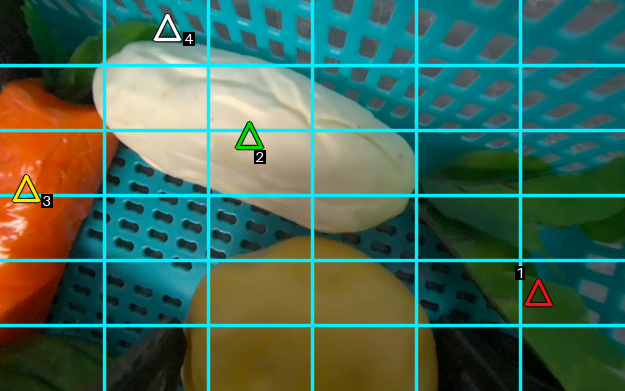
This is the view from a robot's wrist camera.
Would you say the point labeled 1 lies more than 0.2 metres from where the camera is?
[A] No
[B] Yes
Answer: A
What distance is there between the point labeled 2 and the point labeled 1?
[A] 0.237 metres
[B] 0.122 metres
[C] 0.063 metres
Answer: B
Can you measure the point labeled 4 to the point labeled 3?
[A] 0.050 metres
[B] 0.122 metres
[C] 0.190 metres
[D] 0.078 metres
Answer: D
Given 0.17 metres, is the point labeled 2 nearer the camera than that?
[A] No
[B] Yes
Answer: B
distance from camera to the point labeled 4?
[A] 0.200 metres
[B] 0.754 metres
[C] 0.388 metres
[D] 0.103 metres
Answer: D
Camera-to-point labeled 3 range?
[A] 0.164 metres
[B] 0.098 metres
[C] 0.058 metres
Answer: B
